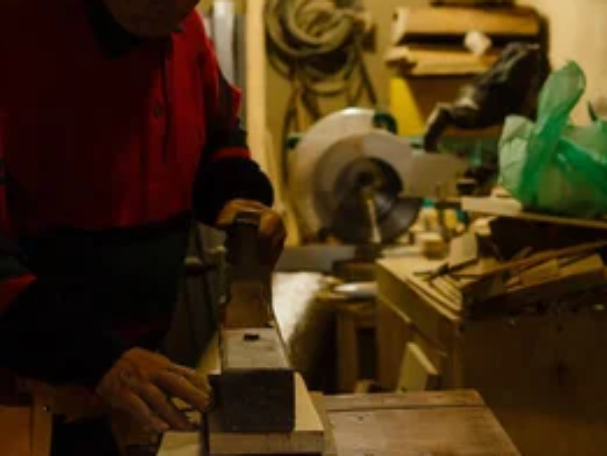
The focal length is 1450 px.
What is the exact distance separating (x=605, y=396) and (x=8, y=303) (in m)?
1.45

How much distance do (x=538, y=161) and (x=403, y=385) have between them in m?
0.64

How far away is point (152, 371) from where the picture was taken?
5.59 feet

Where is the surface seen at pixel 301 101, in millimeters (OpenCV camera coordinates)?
(-8, -439, 5017)

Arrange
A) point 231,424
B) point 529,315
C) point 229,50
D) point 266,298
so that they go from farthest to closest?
point 229,50 → point 529,315 → point 266,298 → point 231,424

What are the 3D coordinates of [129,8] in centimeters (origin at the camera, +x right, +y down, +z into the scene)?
(-23, -29, 188)

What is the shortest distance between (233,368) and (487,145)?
2.63 meters

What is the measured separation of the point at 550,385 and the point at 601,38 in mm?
1311

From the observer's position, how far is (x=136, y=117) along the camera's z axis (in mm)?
1924

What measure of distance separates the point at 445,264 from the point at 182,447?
154 cm

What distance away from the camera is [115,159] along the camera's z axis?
1900 millimetres

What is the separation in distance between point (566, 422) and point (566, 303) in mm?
227

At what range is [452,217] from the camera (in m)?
4.08

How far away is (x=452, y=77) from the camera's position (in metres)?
4.68

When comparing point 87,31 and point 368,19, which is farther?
point 368,19

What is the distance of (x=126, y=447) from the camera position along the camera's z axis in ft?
5.90

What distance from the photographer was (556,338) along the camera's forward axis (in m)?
2.79

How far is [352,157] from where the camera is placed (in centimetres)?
411

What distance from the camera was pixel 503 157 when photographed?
3.02m

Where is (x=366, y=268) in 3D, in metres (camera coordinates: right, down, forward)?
(0.18, 0.12, 4.15)

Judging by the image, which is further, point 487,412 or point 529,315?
point 529,315

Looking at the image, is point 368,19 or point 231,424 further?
point 368,19

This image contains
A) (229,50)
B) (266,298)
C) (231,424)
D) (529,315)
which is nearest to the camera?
(231,424)
